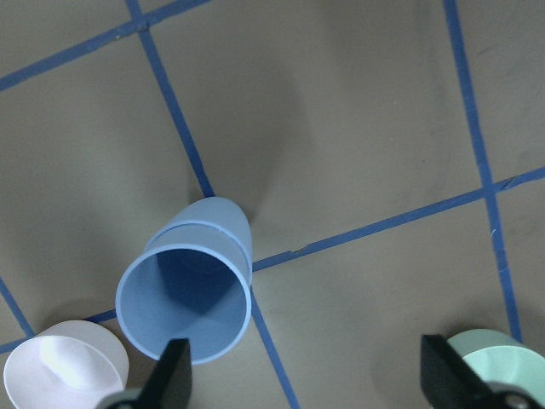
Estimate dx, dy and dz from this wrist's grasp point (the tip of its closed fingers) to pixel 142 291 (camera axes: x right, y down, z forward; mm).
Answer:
(-102, 1, 110)

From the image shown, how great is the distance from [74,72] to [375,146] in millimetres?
267

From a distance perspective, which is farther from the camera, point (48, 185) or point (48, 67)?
point (48, 185)

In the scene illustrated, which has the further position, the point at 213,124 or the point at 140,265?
the point at 213,124

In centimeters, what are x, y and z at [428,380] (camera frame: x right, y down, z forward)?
(5.5, 6.2, 13.9)

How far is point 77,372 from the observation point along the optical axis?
0.426 meters

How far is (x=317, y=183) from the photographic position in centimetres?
36.1

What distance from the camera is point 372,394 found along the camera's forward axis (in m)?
0.430

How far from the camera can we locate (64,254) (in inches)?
15.37

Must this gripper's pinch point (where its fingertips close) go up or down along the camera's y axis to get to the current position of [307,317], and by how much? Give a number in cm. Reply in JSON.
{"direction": "down", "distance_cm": 5.6}

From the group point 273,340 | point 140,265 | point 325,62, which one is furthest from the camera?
point 273,340

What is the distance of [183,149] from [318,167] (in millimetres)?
123

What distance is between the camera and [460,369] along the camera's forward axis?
0.390ft

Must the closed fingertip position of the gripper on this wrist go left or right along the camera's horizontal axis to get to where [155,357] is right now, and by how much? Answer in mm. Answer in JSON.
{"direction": "left", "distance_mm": 86}

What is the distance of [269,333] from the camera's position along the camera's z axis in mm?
410

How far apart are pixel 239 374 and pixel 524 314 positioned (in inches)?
11.79

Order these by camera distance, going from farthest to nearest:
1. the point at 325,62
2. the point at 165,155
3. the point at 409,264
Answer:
the point at 409,264 → the point at 165,155 → the point at 325,62

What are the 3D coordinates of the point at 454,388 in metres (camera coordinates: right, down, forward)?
(0.055, 0.055, 0.119)

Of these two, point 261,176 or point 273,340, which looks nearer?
point 261,176

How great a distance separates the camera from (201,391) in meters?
0.434

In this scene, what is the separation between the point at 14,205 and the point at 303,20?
0.315 m

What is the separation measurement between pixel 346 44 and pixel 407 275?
22.2 centimetres

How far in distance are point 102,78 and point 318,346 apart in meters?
0.329

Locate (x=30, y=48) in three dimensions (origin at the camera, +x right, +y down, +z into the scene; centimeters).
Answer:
(-20.5, -13.3, 33.1)

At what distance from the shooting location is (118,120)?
348 millimetres

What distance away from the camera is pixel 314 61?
0.329 m

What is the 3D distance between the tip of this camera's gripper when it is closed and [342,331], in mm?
264
